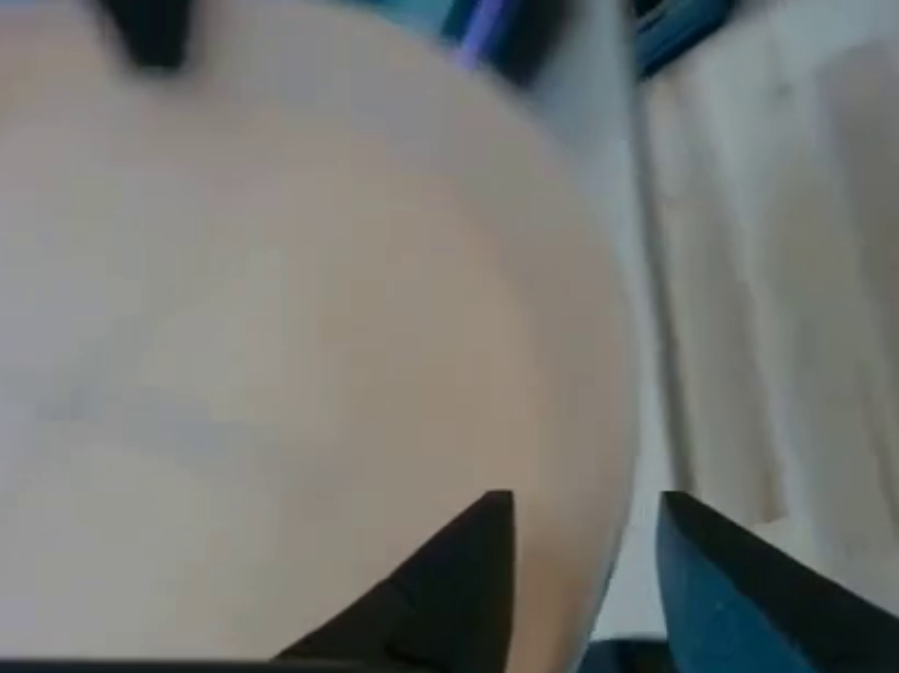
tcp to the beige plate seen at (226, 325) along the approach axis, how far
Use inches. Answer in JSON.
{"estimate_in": 1.8}

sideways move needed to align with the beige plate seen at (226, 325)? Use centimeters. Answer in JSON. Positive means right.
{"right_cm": -7.3}

